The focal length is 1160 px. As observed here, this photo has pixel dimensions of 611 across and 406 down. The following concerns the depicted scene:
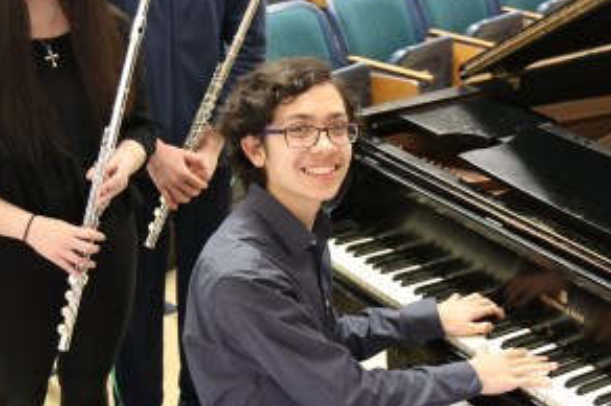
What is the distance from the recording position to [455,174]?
2.57m

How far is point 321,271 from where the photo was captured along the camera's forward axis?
2213 millimetres

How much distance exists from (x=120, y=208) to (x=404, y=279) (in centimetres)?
63

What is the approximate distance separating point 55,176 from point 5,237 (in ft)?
0.51

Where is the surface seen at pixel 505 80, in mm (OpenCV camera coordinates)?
(518, -317, 2991)

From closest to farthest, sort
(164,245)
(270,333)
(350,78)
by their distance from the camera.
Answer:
1. (270,333)
2. (164,245)
3. (350,78)

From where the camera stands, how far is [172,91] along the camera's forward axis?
284cm

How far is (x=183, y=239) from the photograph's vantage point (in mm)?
3026

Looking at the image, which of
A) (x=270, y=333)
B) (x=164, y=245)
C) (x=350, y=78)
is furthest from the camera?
(x=350, y=78)

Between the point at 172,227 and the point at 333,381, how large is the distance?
1.19 metres

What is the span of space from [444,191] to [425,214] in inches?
3.0

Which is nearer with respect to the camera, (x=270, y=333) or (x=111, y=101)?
(x=270, y=333)

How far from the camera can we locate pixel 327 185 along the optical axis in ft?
6.81

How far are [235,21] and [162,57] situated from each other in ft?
0.72

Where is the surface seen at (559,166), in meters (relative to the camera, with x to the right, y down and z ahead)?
(0.56, -0.08, 2.54)

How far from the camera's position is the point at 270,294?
6.51ft

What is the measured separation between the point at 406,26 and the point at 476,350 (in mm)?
2603

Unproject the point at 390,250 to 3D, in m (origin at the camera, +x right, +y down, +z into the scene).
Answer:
(0.19, 0.11, 2.62)

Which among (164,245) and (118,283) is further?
(164,245)

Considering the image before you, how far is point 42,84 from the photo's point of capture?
225 centimetres

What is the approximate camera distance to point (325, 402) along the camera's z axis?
201 centimetres

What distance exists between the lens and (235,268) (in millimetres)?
1996
